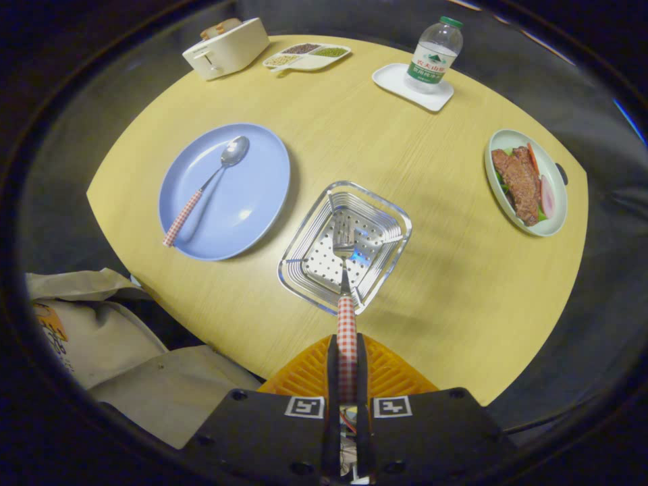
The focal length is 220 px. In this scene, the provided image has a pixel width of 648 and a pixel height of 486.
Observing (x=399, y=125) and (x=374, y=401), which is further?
(x=399, y=125)

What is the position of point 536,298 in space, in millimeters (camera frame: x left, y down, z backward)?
(-357, 105, -232)

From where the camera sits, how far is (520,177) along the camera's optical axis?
0.214 meters

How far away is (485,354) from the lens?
23.6cm

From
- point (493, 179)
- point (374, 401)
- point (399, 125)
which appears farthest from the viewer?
point (399, 125)

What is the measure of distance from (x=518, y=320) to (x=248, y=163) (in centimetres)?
50.8

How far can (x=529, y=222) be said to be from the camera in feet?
0.686

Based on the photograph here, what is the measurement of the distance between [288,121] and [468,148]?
284 millimetres

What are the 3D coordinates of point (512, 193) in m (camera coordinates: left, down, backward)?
(-0.261, -0.086, -0.220)

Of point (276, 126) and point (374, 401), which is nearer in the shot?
point (374, 401)

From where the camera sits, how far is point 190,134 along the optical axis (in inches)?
12.28

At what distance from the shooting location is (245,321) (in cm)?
27.9

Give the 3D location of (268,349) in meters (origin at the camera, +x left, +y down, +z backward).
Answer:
(0.084, 0.170, -0.273)

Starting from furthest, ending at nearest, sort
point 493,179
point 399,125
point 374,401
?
point 399,125
point 493,179
point 374,401

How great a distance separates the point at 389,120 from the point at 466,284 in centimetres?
29.9

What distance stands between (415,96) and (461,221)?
0.255 meters

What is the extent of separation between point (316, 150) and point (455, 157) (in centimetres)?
20.4

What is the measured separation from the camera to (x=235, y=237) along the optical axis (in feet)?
0.908

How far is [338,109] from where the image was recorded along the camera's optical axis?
285 millimetres

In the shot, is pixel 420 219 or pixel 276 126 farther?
pixel 276 126

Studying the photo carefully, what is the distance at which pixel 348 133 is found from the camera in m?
0.281

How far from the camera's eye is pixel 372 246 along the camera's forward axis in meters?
0.254

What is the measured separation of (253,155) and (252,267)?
17.8 centimetres
